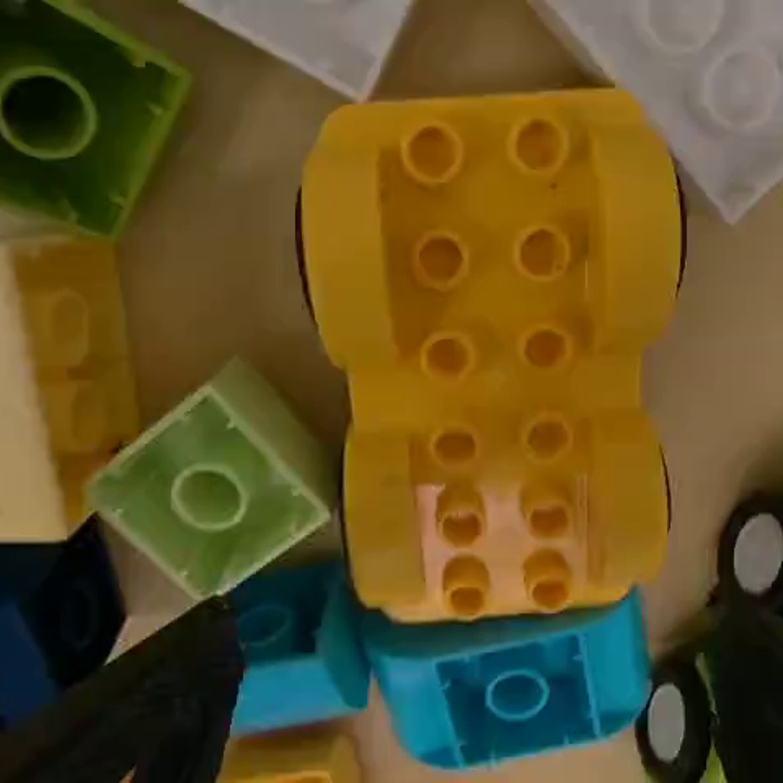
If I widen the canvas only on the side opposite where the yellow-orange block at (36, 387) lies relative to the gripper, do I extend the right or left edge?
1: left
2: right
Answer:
2
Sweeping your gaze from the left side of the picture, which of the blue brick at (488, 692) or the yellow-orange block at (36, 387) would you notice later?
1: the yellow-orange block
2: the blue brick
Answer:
2
